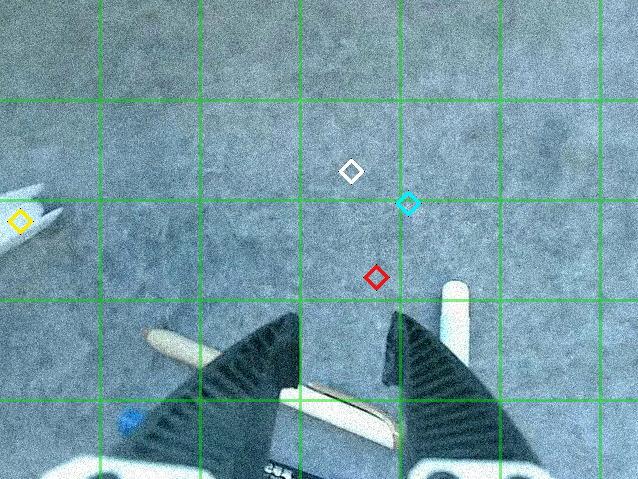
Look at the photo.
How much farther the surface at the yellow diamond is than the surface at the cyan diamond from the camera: 3.4 centimeters.
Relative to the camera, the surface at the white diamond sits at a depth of 21.5 centimeters.
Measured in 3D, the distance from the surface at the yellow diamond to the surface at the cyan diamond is 19.6 centimeters.
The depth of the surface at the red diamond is 21.1 centimeters.
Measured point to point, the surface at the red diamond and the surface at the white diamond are 5.0 centimeters apart.
